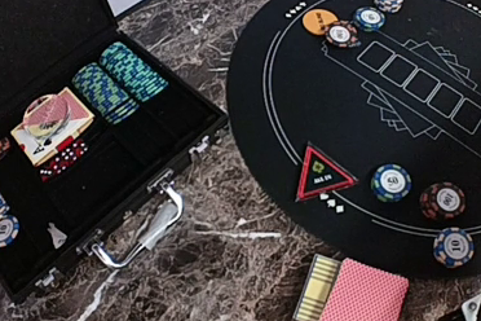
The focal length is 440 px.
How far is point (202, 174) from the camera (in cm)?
47.3
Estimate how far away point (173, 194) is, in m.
0.438
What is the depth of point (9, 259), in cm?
40.1
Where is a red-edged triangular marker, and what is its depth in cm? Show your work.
Position in the image: (322, 175)
Edges: (305, 200), (334, 161)
Size in the image = sqrt((334 - 305)**2 + (200 - 161)**2) = 49 px
Physical size ~ 5.3 cm
Depth = focal length * physical size / size in the image = 440 * 5.3 / 49 = 47.6 cm
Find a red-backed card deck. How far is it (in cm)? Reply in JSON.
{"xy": [358, 319], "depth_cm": 34.9}
